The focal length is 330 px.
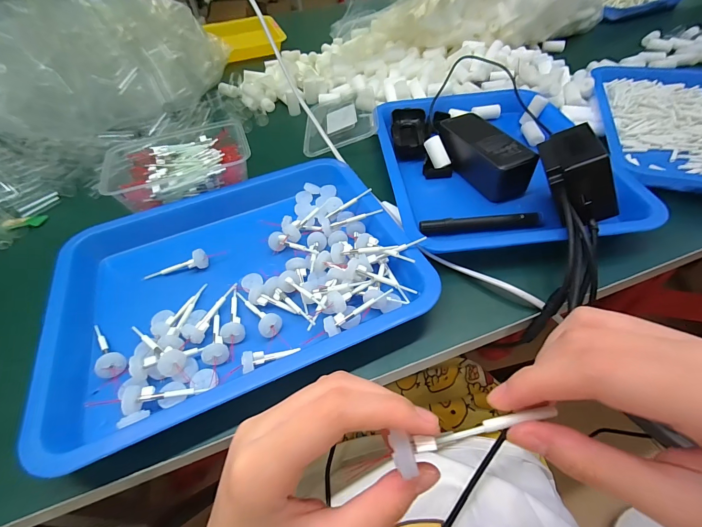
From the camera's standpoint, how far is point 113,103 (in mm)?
506

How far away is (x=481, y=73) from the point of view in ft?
1.944

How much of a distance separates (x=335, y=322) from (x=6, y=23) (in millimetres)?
561

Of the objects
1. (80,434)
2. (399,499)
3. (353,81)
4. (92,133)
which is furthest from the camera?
(353,81)

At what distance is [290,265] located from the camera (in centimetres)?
33.1

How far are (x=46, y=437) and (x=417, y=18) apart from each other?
810 millimetres

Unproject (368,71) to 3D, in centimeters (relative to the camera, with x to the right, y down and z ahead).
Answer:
(3.4, -36.9, 63.4)

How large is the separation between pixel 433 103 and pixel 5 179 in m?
0.596

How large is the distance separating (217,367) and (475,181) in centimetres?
35.9

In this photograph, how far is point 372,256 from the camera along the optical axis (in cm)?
31.6

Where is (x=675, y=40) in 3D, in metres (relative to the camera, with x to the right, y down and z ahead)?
(0.648, -0.446, 0.660)

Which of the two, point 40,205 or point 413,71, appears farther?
point 413,71

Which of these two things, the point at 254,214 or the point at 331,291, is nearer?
the point at 331,291

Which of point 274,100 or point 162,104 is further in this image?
point 274,100

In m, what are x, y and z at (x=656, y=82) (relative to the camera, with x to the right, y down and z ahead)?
(0.491, -0.290, 0.531)

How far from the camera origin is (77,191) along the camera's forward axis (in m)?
0.482

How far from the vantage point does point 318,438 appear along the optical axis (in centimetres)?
12.5

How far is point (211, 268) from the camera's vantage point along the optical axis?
1.182 feet

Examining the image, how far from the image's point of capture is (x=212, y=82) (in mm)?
651

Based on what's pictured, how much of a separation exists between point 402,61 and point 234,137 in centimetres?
36.4

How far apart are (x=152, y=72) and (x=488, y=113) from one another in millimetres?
542

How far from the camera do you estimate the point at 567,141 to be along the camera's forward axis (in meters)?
0.330

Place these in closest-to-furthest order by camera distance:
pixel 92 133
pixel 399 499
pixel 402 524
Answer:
pixel 399 499, pixel 402 524, pixel 92 133
